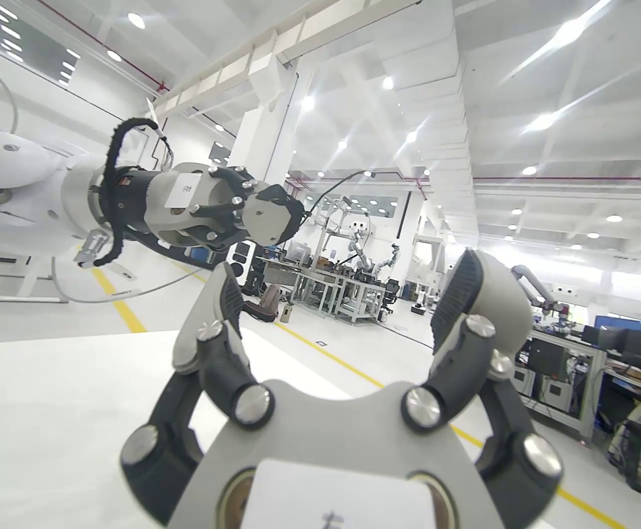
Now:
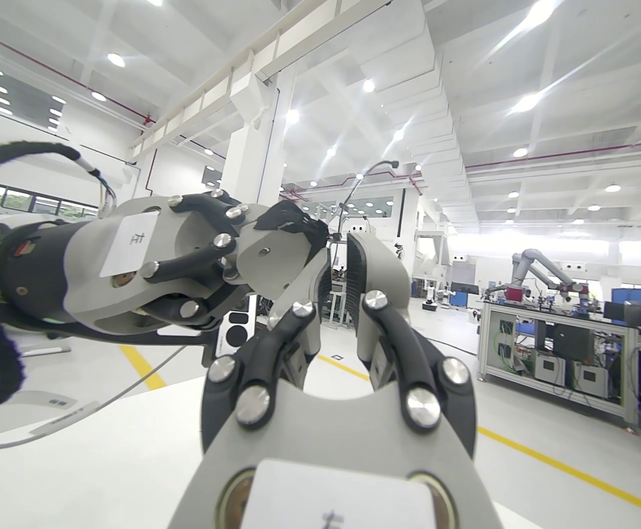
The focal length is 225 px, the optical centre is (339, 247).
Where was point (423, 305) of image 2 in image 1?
[412, 308]
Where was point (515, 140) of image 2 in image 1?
[526, 157]
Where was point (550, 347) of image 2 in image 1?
[524, 360]
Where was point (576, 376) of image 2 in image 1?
[542, 389]
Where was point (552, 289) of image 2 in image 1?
[535, 306]
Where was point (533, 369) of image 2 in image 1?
hidden
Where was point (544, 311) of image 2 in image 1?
hidden
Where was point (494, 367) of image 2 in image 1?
hidden
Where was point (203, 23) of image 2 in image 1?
out of view
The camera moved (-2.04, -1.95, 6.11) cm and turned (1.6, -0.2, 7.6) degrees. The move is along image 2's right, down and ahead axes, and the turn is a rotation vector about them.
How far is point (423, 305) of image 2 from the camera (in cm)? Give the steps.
Same point in image 1: (412, 308)
Lens distortion: small
With the camera's turn undone = (412, 308) rotated by (-1.6, 0.2, -7.6) degrees = (421, 304)
Disparity in x = 421 - 423 = -2 px, too small to triangulate
Estimated depth: about 639.9 cm
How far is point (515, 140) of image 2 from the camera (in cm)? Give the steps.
Same point in image 1: (526, 157)
Lens distortion: small
With the camera's turn undone = (526, 157) rotated by (-1.6, 0.2, -7.6) degrees = (512, 140)
Disparity in x = 512 - 515 = -3 px, too small to triangulate
Estimated depth: about 427.9 cm
